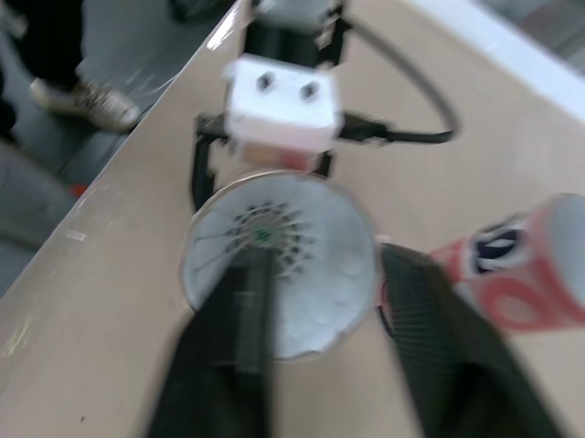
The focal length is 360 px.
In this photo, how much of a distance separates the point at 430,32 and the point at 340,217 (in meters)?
0.456

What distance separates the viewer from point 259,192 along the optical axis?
0.131m

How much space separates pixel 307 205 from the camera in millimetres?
137

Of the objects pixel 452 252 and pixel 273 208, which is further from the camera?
pixel 452 252

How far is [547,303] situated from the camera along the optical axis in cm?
17.1

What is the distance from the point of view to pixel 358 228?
0.432 ft

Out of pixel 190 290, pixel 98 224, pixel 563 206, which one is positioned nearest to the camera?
pixel 190 290

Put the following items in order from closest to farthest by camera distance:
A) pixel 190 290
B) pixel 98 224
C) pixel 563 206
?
1. pixel 190 290
2. pixel 563 206
3. pixel 98 224

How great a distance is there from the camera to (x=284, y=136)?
0.507 feet

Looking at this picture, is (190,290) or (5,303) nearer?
(190,290)

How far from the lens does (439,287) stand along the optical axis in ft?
0.239

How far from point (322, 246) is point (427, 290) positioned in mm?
73

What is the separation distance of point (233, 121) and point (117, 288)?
0.488ft

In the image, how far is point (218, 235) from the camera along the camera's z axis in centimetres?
13.4

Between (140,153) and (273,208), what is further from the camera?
(140,153)

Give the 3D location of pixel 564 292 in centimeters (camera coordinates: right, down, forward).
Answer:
(12.4, 3.3, 16.2)

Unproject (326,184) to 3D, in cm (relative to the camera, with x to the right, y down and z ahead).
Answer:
(1.1, -1.3, 12.8)

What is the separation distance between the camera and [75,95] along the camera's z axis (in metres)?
1.000

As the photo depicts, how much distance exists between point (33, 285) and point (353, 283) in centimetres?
20.1

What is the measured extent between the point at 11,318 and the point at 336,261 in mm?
198

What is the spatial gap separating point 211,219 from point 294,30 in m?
0.135

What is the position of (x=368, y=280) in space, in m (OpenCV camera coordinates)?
(0.027, 0.022, 0.132)

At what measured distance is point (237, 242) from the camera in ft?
0.466
